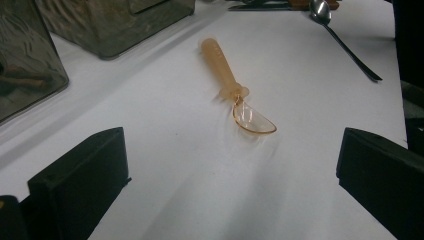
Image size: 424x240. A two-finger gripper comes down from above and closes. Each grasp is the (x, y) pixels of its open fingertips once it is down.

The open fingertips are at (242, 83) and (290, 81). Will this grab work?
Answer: No

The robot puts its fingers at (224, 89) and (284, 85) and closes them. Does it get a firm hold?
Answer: No

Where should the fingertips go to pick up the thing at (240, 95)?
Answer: [[187, 69], [248, 68]]

